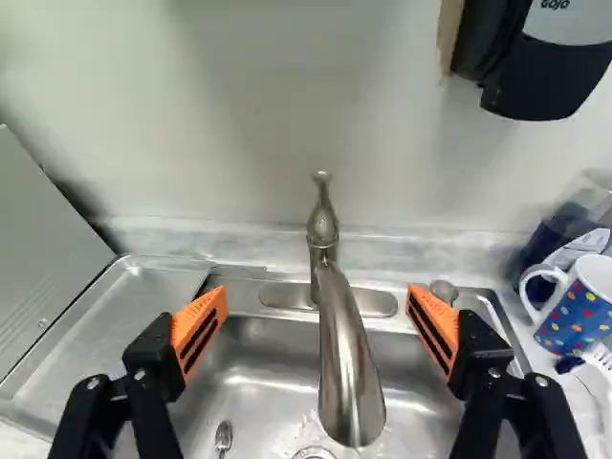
Q1. distance from the tray located at 124,310 to the surface at 92,88?
A1. 37.9 cm or so.

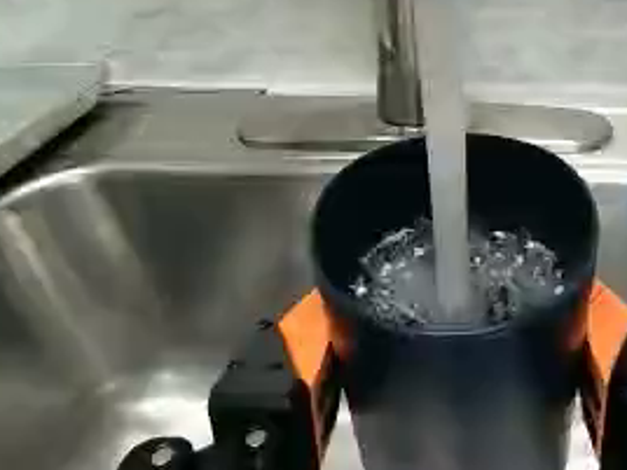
Q2. distance from the surface at 295,312 to the surface at 155,286?
A2. 30.2 cm or so.

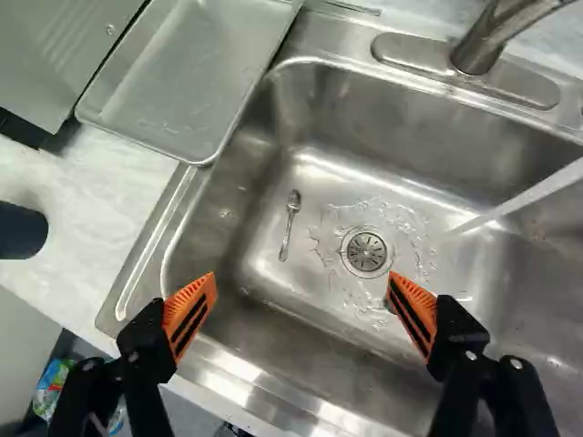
Q3. distance from the tray located at 187,83 to the sink located at 301,305?
A3. 43.1 cm or so.

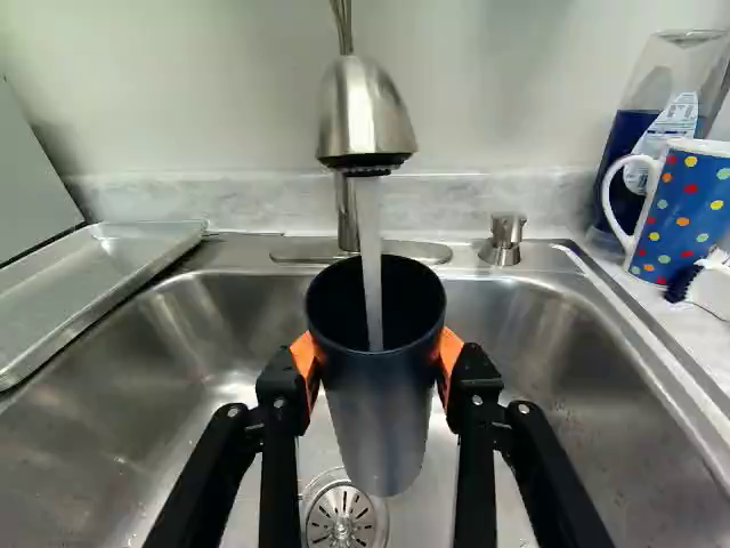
Q4. distance from the shallow metal tray located at 104,274 to the sink basin located at 227,343?
A4. 18.3 cm or so.

